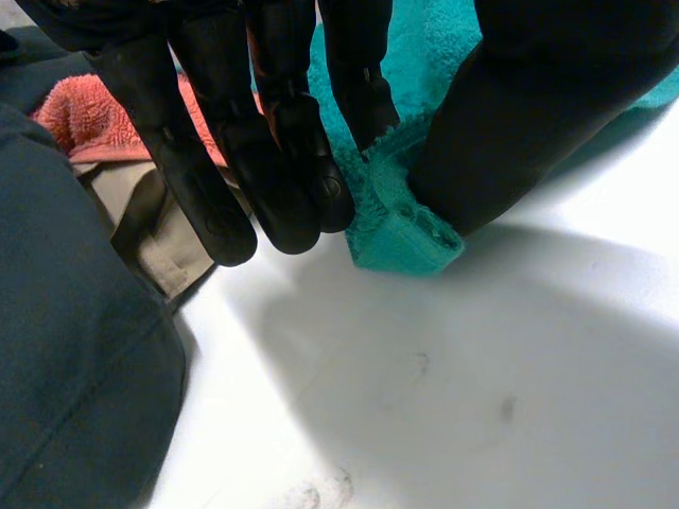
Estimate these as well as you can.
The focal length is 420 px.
**Which would the camera see as farther away: pixel [488, 453] or pixel [49, 167]?**
pixel [49, 167]

**What's the distance between pixel [49, 167] and the beige cloth at [149, 228]?**
about 5.4 cm

**Compute the norm of the vector from pixel [640, 478] to pixel [462, 458].**
about 4.0 cm

**Compute the depth of the beige cloth at [149, 228] in camera coordinates.**
about 20.6 cm

**Measure the straight-line distance from pixel [404, 431] to pixel [168, 353].**
about 10.2 cm

